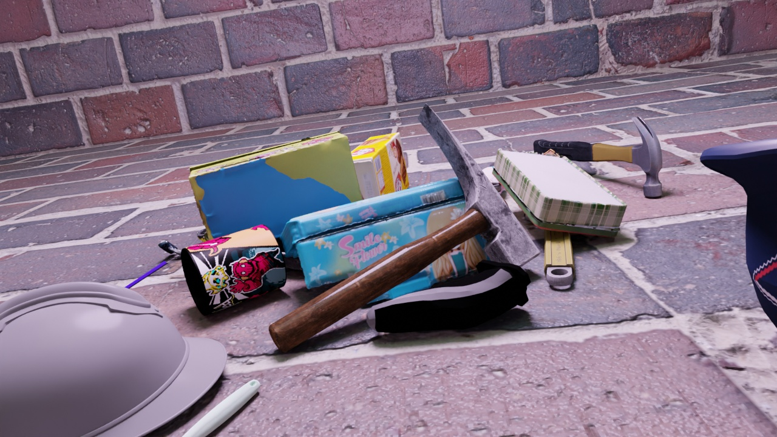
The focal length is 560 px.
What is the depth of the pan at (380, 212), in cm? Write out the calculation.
Edge pixels: (285, 257), (456, 179)
Real span across the view ≈ 27.1 cm
Apparent span = √((456 − 285)² + (257 − 179)²) = 188 px
Distance from the camera = focal length × real span ÷ apparent span = 560 × 27.1 ÷ 188 = 80.7 cm
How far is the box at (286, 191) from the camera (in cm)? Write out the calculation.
Edge pixels: (198, 210), (355, 170)
Real span across the view ≈ 22.6 cm
Apparent span = √((355 − 198)² + (210 − 170)²) = 162 px
Distance from the camera = focal length × real span ÷ apparent span = 560 × 22.6 ÷ 162 = 78.1 cm
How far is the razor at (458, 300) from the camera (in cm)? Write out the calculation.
Edge pixels: (377, 331), (525, 271)
Real span across the view ≈ 15.4 cm
Apparent span = √((525 − 377)² + (331 − 271)²) = 160 px
Distance from the camera = focal length × real span ÷ apparent span = 560 × 15.4 ÷ 160 = 53.9 cm
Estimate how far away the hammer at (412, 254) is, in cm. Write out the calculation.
Edge pixels: (271, 338), (486, 176)
Real span across the view ≈ 28.9 cm
Apparent span = √((486 − 271)² + (338 − 176)²) = 269 px
Distance from the camera = focal length × real span ÷ apparent span = 560 × 28.9 ÷ 269 = 60.2 cm
